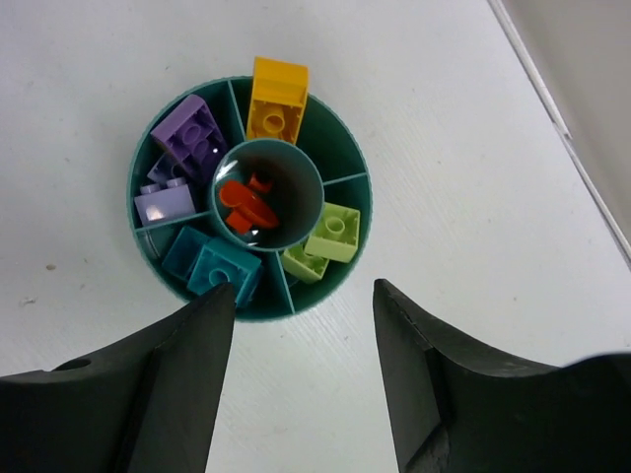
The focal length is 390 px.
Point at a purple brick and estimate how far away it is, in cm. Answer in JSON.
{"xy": [189, 135], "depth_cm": 22.1}
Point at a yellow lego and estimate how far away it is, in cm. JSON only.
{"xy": [281, 83], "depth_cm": 22.2}
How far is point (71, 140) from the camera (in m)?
0.282
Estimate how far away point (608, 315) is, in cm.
47.9
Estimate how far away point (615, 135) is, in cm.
44.2
